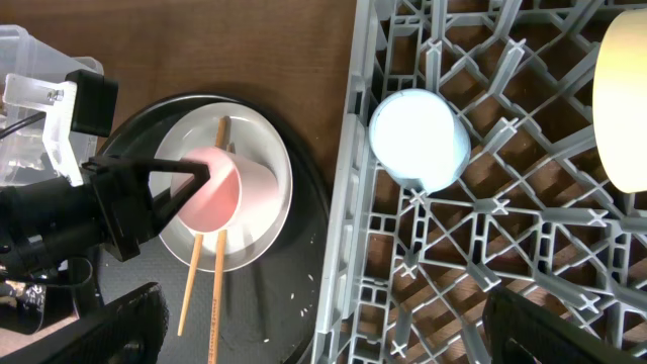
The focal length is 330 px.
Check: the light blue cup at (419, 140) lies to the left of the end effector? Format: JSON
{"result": false}

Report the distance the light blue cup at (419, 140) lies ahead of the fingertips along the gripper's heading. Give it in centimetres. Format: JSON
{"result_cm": 13.8}

